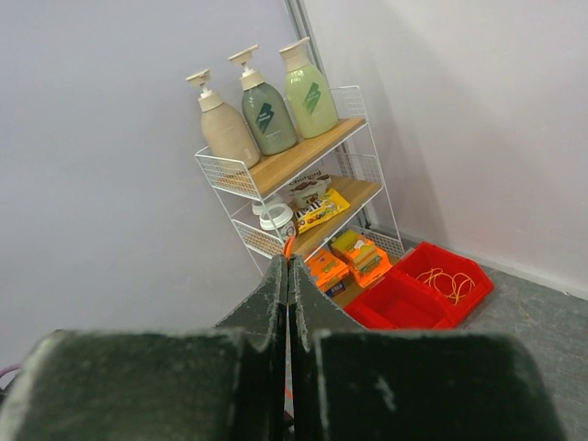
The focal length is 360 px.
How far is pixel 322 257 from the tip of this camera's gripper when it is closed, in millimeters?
761

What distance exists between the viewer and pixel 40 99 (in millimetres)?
593

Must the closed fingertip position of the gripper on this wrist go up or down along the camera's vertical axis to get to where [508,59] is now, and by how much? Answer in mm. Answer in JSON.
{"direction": "up", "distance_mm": 286}

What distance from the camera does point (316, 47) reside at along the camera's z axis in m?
0.901

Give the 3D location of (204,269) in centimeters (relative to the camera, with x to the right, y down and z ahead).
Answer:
(-21.3, 11.8, 87.0)

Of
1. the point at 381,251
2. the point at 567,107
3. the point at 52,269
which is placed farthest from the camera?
the point at 381,251

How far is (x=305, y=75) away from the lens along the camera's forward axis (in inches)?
27.53

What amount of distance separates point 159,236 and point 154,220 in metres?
0.038

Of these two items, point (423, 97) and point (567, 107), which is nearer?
point (567, 107)

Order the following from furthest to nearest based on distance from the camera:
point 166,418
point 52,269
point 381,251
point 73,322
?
point 381,251 → point 73,322 → point 52,269 → point 166,418

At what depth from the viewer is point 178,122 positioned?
0.736 metres

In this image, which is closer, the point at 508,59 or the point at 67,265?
the point at 508,59

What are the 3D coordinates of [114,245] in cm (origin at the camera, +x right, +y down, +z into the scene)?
(-36.2, 5.0, 72.7)

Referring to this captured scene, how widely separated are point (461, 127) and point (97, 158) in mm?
713

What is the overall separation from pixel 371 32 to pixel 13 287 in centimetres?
85.7

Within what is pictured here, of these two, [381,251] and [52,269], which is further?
[381,251]

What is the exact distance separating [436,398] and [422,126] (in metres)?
0.845

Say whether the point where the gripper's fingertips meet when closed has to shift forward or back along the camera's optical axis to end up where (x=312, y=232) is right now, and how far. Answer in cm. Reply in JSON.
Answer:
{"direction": "forward", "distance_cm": 61.3}

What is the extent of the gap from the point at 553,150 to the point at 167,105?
71.7 centimetres

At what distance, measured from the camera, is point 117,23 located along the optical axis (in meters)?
0.632

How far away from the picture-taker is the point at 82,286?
71.1cm

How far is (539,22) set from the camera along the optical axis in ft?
1.736

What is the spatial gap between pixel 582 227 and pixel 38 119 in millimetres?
983

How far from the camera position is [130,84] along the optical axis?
664 mm

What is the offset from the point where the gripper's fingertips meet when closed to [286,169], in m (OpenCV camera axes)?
(-0.009, -0.115, 0.525)

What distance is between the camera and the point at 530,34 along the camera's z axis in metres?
0.547

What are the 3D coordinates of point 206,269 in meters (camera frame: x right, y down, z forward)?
(-0.209, 0.118, 0.873)
